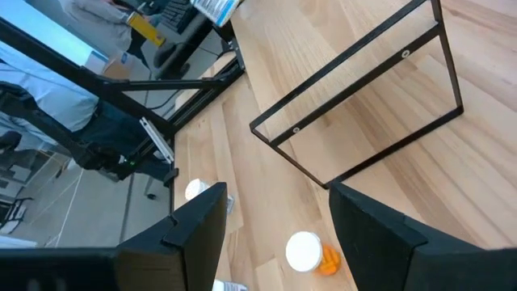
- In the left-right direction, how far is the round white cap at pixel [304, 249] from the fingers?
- right: 4.4 centimeters
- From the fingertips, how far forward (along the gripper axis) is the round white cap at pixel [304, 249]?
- 14.6 centimeters
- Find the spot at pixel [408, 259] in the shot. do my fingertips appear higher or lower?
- higher
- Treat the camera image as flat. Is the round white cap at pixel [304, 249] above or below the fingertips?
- below
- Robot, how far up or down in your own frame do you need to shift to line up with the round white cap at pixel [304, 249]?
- down: 16.0 centimeters
